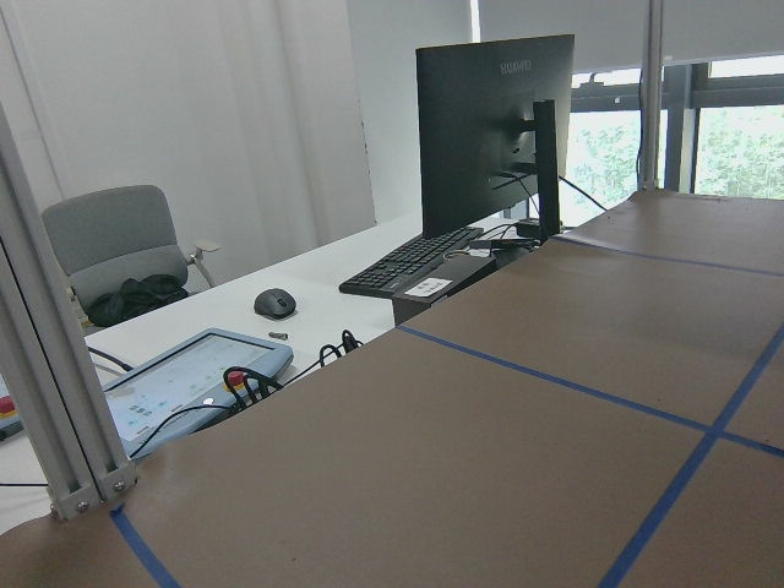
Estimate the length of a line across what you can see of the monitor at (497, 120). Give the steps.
Actual size ≈ 31.7 cm
Edge pixels: (494, 42), (501, 209)
Apparent size = √((501 - 494)² + (209 - 42)²) = 167 px
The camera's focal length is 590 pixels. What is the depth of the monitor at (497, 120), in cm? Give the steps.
Distance = focal length · actual size / apparent size = 590 · 31.7 / 167 = 112.0 cm
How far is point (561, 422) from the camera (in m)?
0.573
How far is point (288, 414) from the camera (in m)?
0.647
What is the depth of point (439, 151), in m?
1.042
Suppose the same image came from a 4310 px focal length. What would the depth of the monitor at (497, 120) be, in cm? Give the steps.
Distance = focal length · actual size / apparent size = 4310 · 31.7 / 167 = 818.1 cm
